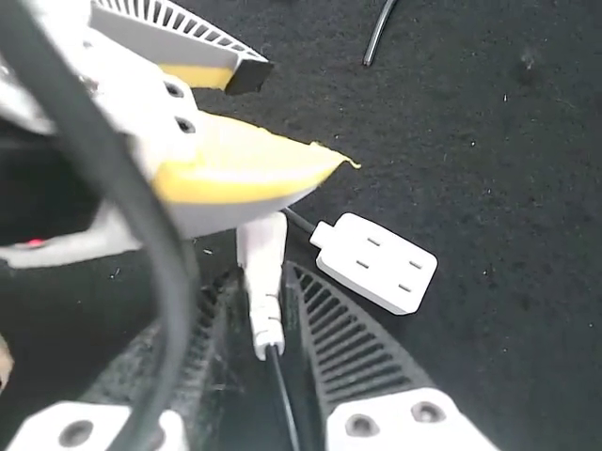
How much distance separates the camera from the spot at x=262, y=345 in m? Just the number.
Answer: 0.116
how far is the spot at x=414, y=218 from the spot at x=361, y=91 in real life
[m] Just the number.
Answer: 0.079
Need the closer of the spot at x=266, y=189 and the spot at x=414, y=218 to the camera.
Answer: spot at x=266, y=189
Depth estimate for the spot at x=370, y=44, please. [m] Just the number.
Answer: 0.251
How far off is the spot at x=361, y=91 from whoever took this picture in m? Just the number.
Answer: 0.242
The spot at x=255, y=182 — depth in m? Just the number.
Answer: 0.100
